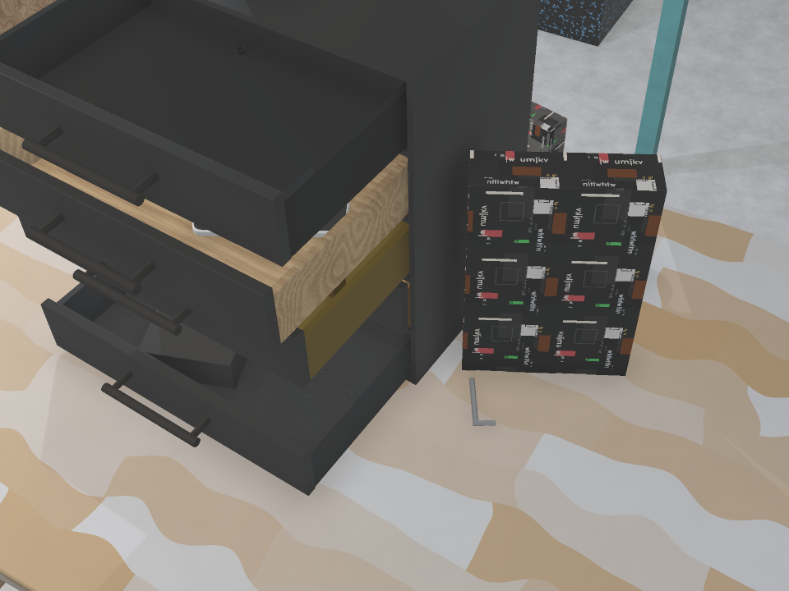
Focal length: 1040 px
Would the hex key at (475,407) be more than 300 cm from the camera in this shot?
No.

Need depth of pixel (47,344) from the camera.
Roughly 125.9 cm.

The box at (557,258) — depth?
Roughly 107.3 cm.

